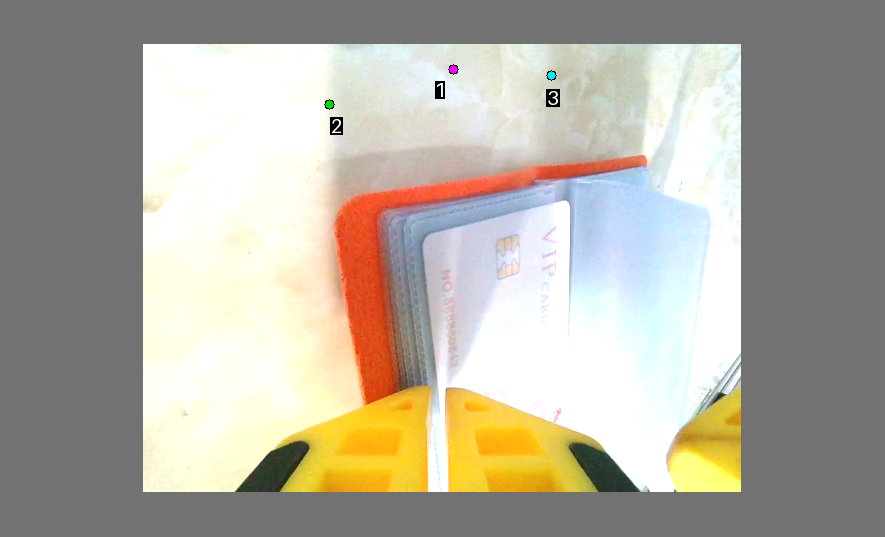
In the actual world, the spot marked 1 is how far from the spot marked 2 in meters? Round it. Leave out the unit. 0.04
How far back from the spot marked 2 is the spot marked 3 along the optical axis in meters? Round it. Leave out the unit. 0.04
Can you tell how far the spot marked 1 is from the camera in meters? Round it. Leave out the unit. 0.10
